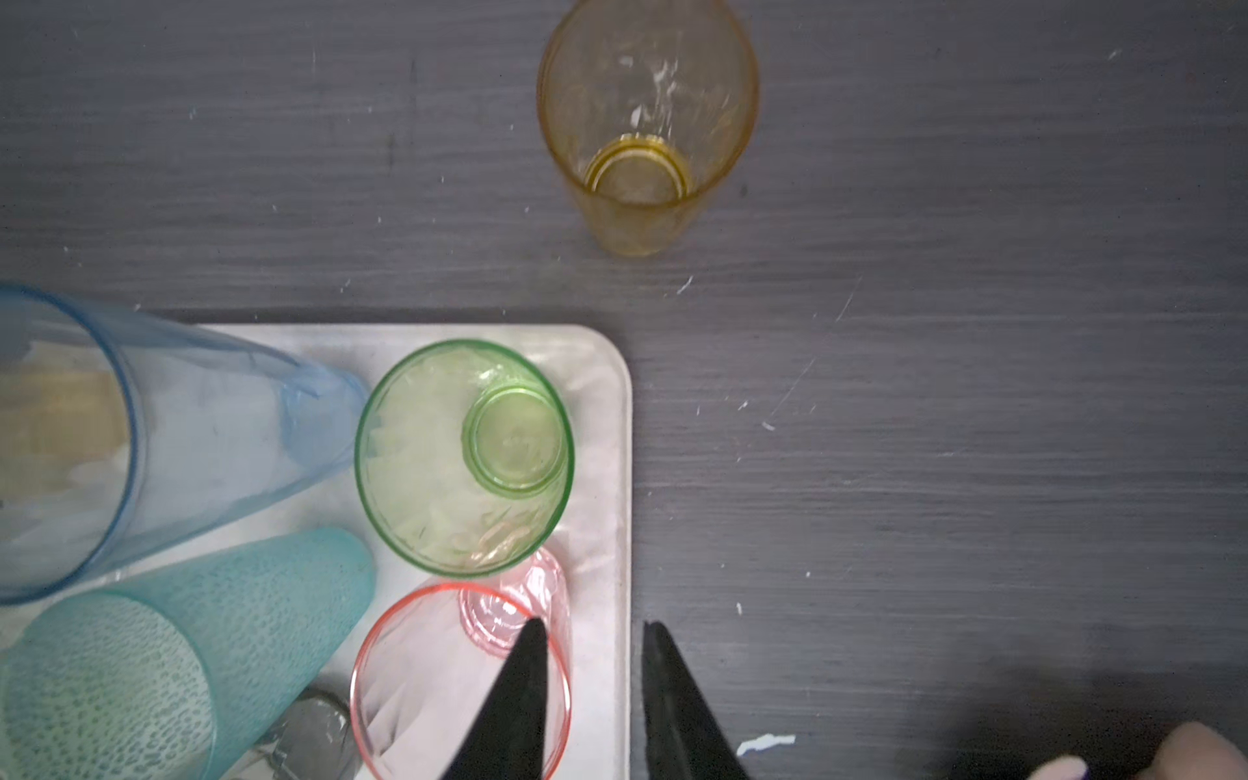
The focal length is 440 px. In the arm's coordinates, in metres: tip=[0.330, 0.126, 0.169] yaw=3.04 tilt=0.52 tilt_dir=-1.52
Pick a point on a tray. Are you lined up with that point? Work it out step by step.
Tray: at (574, 353)
Going straight down, the gripper lands at: (632, 502)
Error right in the image ≈ -0.034 m
Error up in the image ≈ 0.079 m
Image right, in the arm's axes = (cos(yaw), sin(yaw)) = (cos(3.04), sin(3.04)) = (-0.995, 0.101)
Image up, in the arm's axes = (-sin(yaw), cos(yaw)) = (-0.101, -0.995)
Move = error right × image right + error up × image up = -0.034 × (-0.995, 0.101) + 0.079 × (-0.101, -0.995) = (0.026, -0.082) m
New position = tip + move = (0.330, 0.126) + (0.026, -0.082) = (0.356, 0.044) m
Length of the move = √(0.026² + (-0.082)²) = 0.086 m
Lined up (within 0.02 m)? 0.086 ≥ 0.02, so no
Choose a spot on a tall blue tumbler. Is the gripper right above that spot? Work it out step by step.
Tall blue tumbler: at (166, 426)
Going straight down, the gripper lands at: (632, 502)
Error right in the image ≈ -0.135 m
Error up in the image ≈ 0.042 m
Image right, in the arm's axes = (cos(yaw), sin(yaw)) = (cos(3.04), sin(3.04)) = (-0.995, 0.101)
Image up, in the arm's axes = (-sin(yaw), cos(yaw)) = (-0.101, -0.995)
Move = error right × image right + error up × image up = -0.135 × (-0.995, 0.101) + 0.042 × (-0.101, -0.995) = (0.130, -0.055) m
New position = tip + move = (0.330, 0.126) + (0.130, -0.055) = (0.460, 0.071) m
Length of the move = √(0.130² + (-0.055)²) = 0.141 m
Lined up (within 0.02 m)? 0.141 ≥ 0.02, so no
